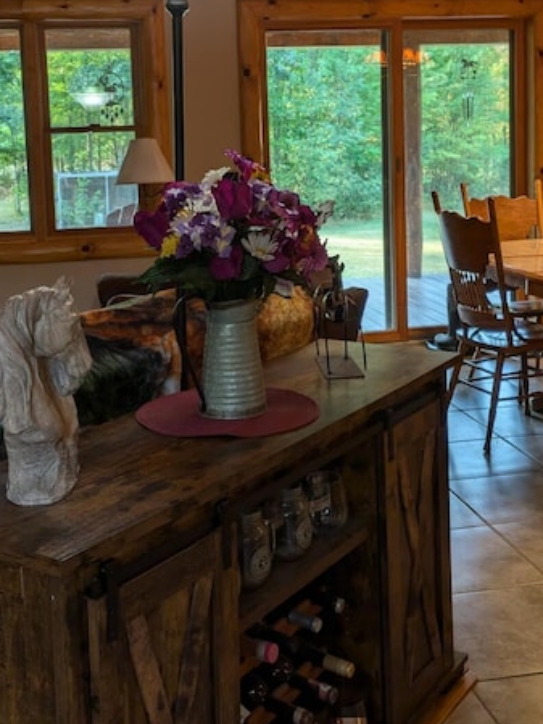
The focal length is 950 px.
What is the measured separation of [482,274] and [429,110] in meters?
1.99

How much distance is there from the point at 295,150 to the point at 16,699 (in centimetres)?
455

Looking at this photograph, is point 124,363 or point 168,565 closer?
point 168,565

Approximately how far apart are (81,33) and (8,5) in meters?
0.42

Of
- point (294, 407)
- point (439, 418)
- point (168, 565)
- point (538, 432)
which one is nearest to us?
point (168, 565)

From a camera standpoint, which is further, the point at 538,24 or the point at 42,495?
the point at 538,24

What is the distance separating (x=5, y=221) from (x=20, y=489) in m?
4.16

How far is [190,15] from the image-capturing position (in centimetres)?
515

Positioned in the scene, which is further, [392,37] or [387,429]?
[392,37]

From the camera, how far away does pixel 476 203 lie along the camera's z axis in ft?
15.8

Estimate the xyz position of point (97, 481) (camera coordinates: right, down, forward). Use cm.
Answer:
(-27, 18, 150)

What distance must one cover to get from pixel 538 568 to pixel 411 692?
0.92 m

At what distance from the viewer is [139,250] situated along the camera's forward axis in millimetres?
5304

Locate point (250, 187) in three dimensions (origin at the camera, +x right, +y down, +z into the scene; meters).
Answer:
(-0.04, -0.31, 1.66)

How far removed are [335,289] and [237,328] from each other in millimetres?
481

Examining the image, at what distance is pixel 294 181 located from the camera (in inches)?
219

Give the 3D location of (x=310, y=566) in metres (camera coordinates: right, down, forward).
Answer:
(0.07, 0.38, 1.83)

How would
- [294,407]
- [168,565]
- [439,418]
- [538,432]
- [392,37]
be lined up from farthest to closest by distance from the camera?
[392,37] > [538,432] > [439,418] > [294,407] > [168,565]

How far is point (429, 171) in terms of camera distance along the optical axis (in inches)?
225

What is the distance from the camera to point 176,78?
2226 mm

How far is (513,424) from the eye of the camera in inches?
170

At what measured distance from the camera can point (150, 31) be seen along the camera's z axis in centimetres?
516

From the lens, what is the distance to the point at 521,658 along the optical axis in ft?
8.18
